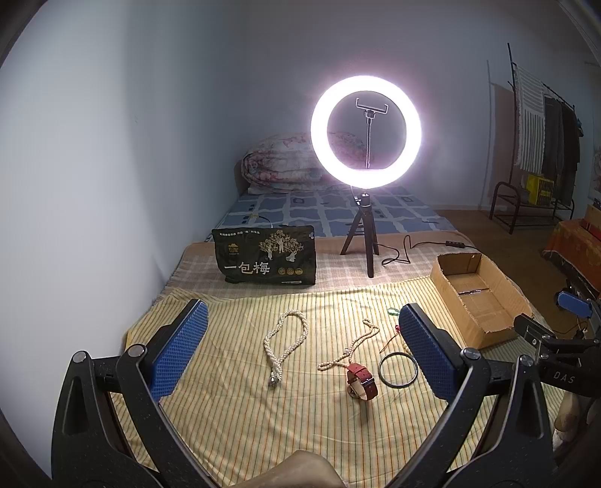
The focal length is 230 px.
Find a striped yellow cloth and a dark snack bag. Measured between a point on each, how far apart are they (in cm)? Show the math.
Striped yellow cloth: pixel (243, 413), depth: about 26.1 cm
Dark snack bag: pixel (266, 255), depth: about 52.3 cm
Gap in the image plane: about 21.9 cm
Depth gap = 52.3 - 26.1 = 26.2 cm
Distance = sqrt(gap in the image plane^2 + depth gap^2) = sqrt(21.9^2 + 26.2^2) = 34.1 cm
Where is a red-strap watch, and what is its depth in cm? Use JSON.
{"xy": [360, 380], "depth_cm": 26.1}
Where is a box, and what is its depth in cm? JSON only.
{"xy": [481, 296], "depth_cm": 41.9}
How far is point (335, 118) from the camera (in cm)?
44.0
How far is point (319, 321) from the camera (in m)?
0.433
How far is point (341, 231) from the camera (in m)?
0.830
